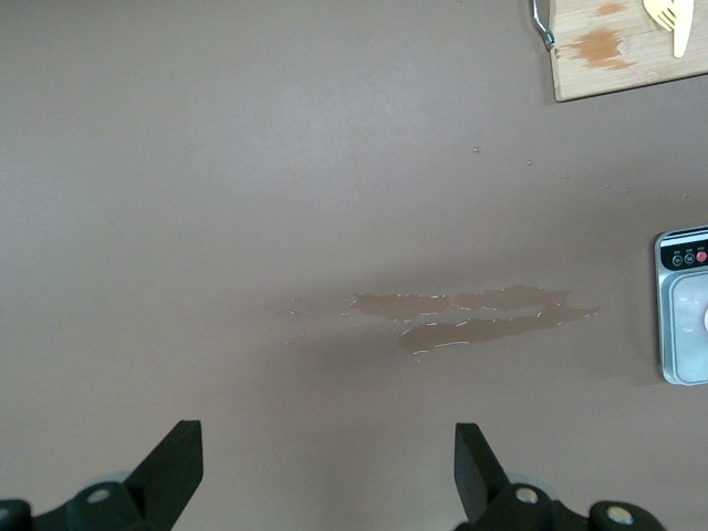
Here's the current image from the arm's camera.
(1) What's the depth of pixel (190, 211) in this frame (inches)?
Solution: 21.3 inches.
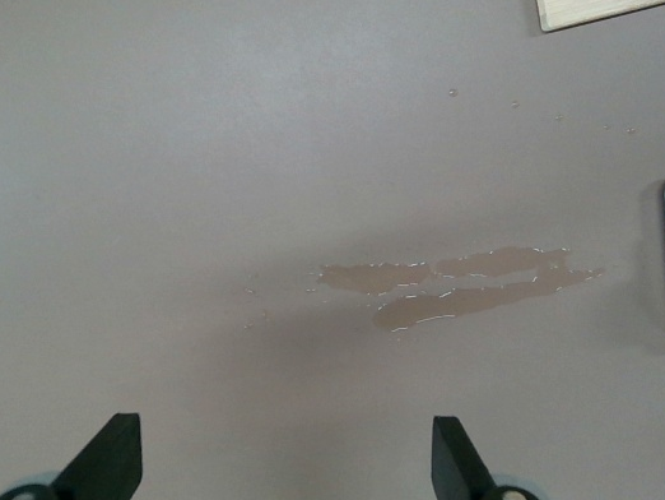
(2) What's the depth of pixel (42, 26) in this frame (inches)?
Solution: 19.6 inches.
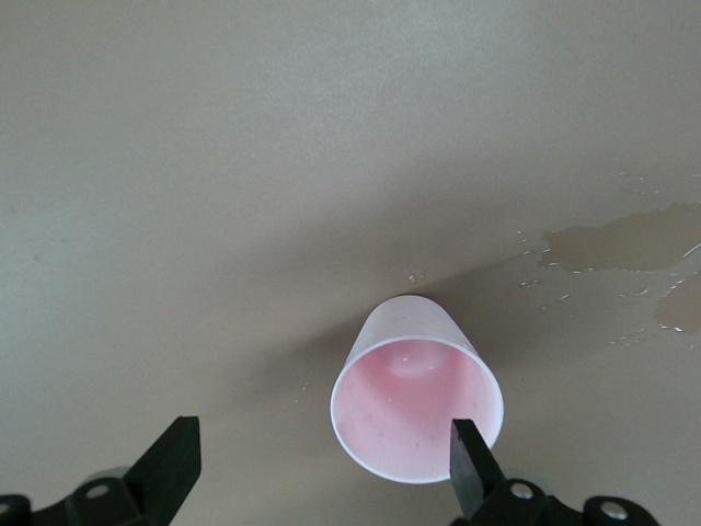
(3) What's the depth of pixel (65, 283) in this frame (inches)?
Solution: 10.7 inches.
